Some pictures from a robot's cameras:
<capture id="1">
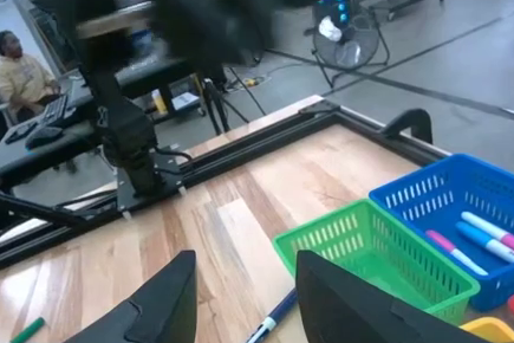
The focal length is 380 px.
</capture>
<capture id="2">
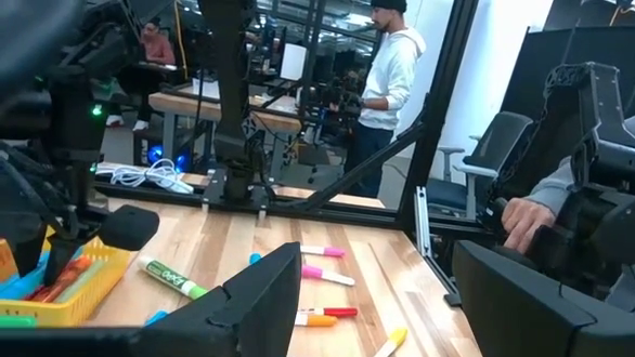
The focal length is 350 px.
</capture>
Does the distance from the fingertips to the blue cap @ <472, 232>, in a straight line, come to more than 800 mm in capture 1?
no

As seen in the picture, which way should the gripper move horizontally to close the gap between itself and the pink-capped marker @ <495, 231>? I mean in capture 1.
right

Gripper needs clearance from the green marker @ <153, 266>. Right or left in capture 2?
right

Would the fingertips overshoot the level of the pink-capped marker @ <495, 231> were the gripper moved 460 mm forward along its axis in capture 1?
yes

